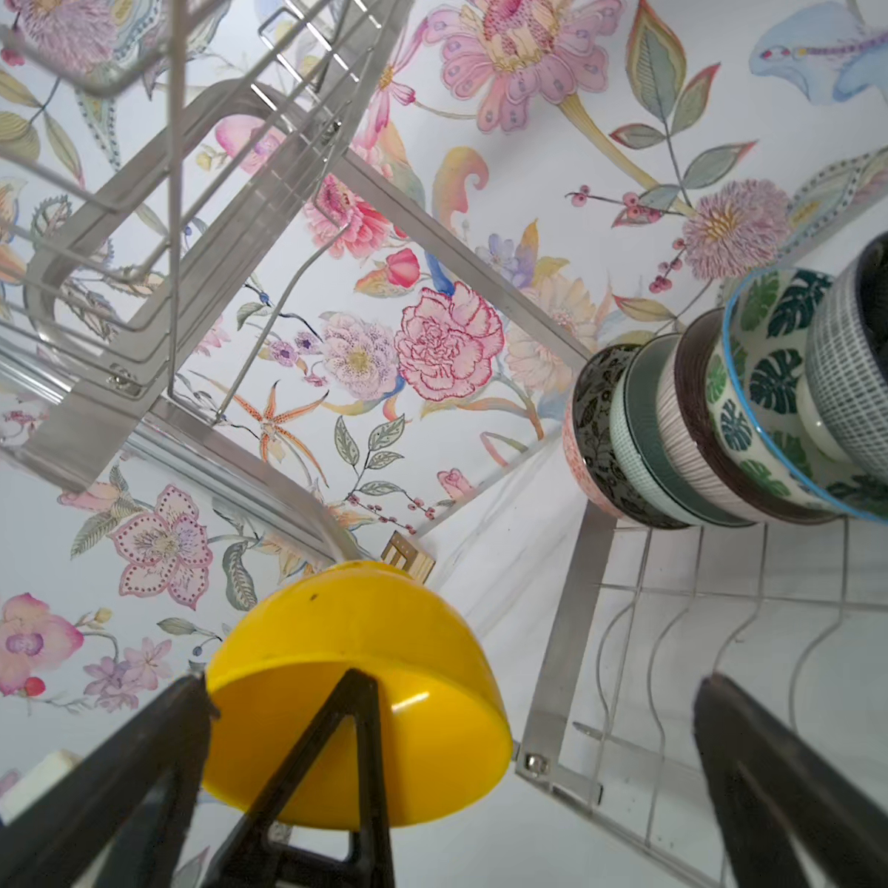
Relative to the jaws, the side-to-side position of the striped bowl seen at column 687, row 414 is 12.2 centimetres to the right.
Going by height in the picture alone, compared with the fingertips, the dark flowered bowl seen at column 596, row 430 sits higher.
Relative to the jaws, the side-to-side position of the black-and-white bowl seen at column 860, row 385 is 15.5 centimetres to the right.
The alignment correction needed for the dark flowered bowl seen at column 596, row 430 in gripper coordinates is 9.5 centimetres to the right and 5.3 centimetres down.
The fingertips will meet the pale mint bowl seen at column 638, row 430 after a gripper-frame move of 11.0 centimetres to the right, 4.0 centimetres down and 18.0 centimetres forward.
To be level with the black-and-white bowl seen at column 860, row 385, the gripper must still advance 10.5 centimetres.
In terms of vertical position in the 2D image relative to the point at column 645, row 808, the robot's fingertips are further up.
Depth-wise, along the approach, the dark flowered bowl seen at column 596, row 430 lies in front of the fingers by 20.7 centimetres.
